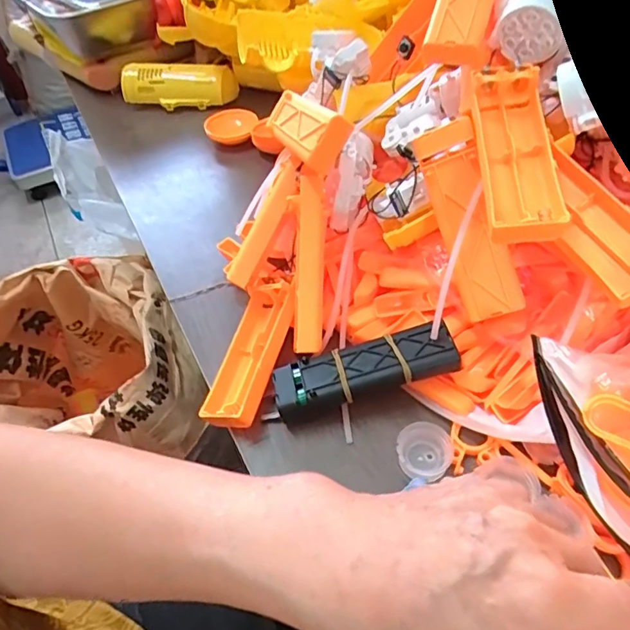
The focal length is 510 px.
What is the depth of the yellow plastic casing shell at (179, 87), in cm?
59.3
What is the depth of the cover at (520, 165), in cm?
25.5
